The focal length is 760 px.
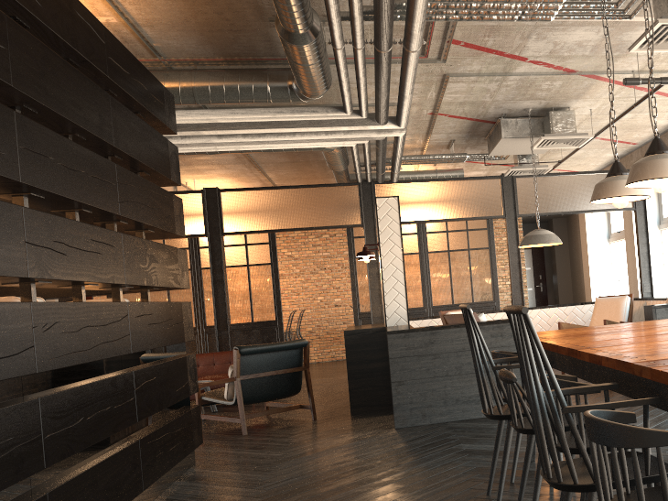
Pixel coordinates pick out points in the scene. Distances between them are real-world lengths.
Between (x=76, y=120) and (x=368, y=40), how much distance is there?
258 centimetres

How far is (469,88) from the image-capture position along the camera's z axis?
7557 millimetres

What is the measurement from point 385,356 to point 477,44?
10.4ft

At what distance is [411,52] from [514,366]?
2458 millimetres

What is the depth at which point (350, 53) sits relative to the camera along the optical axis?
6.50 m

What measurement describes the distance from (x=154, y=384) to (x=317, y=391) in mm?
5236

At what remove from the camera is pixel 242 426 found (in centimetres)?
726

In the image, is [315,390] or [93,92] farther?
[315,390]

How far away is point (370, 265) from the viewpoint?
10.8 meters

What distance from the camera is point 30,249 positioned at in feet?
11.9

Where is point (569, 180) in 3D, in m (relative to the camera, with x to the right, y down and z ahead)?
(3.33, -1.04, 10.72)

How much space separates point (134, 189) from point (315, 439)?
100 inches

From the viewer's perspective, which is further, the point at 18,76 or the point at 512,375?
the point at 18,76

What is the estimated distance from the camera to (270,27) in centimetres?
593

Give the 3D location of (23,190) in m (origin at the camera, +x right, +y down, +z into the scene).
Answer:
(-1.25, -0.25, 3.80)

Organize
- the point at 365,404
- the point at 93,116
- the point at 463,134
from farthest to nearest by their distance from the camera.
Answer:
the point at 463,134, the point at 365,404, the point at 93,116

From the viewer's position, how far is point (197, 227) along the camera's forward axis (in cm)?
1095

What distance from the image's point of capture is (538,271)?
17849mm

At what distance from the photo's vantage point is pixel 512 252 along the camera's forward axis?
35.1 feet

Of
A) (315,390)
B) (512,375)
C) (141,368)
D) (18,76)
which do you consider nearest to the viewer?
(512,375)

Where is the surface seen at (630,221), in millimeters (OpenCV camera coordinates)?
(4616, -508, 11530)

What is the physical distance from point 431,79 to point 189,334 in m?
3.12

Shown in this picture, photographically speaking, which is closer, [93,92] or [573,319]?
[93,92]
